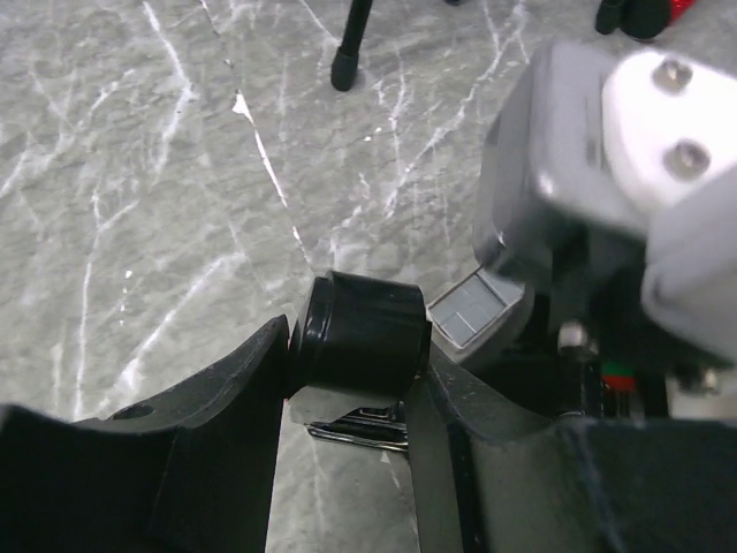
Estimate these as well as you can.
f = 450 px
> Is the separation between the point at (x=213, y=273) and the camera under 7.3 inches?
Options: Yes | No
No
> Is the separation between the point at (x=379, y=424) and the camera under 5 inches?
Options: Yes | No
No
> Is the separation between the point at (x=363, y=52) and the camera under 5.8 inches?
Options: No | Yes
No
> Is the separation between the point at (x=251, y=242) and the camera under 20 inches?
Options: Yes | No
Yes
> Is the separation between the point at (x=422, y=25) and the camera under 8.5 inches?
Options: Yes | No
No
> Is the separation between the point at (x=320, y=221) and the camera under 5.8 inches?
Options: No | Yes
No
